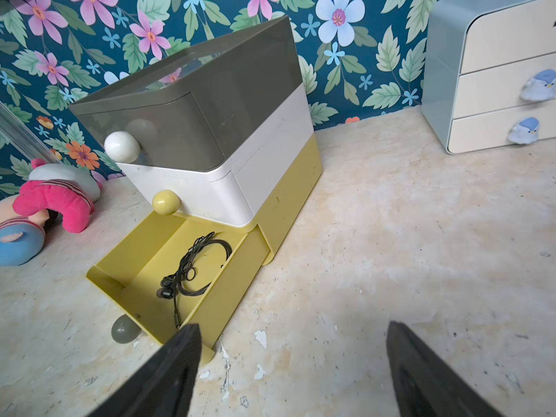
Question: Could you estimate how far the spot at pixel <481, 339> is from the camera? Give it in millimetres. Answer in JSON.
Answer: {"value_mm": 188}

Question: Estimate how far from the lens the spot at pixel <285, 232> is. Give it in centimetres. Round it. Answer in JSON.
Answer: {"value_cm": 32}

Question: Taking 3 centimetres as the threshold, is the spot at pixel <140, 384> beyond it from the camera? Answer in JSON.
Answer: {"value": true}

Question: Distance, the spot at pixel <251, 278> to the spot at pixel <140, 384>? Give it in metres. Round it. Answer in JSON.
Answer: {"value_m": 0.23}

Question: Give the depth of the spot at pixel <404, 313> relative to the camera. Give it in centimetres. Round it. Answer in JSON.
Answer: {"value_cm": 22}

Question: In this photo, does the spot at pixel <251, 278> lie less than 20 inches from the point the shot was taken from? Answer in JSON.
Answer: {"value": true}

